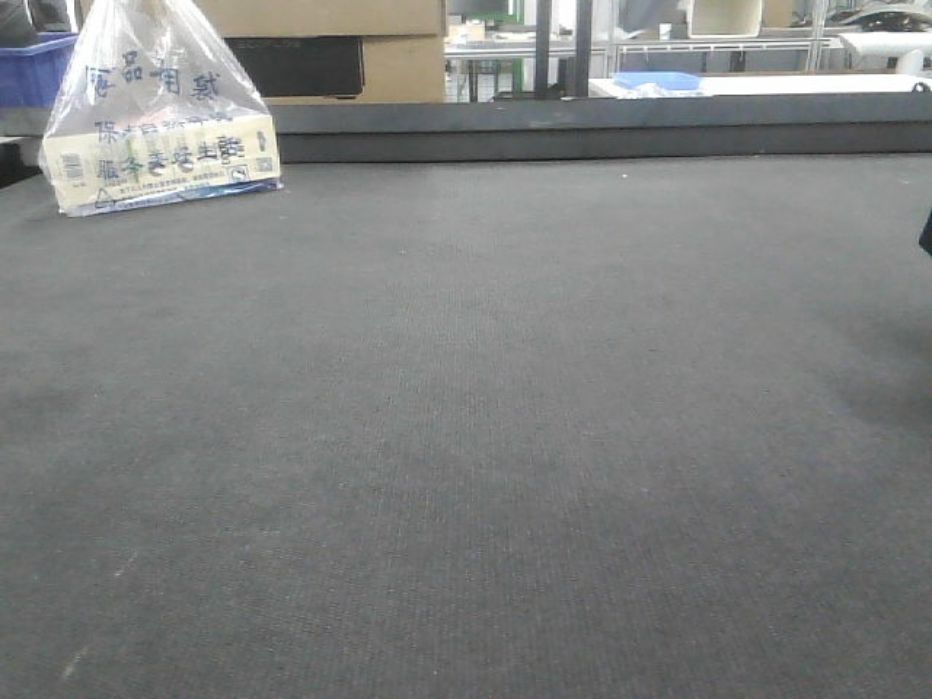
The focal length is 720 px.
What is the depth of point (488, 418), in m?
0.37
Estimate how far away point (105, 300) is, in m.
0.54
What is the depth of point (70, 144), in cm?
74.6
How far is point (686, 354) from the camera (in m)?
0.43
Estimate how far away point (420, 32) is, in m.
0.98
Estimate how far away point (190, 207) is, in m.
0.79
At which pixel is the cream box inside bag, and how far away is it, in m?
(158, 163), 0.794 m
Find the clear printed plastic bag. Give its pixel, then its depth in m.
(130, 125), 0.766 m
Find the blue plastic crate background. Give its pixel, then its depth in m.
(29, 77), 1.670 m
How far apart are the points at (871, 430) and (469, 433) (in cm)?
19.6
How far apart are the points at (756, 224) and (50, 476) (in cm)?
61.9
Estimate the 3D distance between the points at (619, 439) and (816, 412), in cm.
10.6
